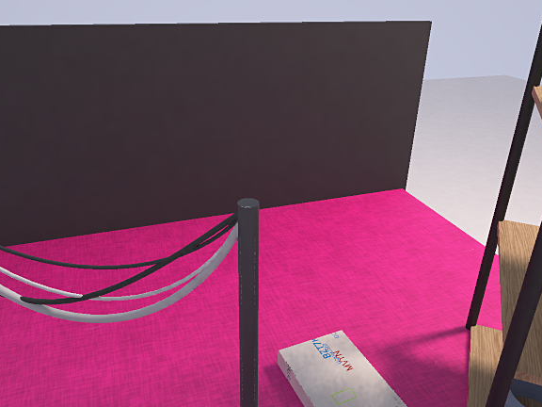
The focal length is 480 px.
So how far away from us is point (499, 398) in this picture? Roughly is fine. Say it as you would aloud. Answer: forty-seven centimetres
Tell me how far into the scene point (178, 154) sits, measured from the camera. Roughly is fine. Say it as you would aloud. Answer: one hundred ten centimetres
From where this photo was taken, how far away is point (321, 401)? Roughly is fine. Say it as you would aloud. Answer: sixty-six centimetres
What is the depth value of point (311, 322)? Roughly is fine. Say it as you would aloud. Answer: eighty-four centimetres
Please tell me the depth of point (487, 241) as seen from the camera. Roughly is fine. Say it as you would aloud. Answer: seventy-six centimetres
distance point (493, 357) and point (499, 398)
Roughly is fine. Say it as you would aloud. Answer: thirty-two centimetres
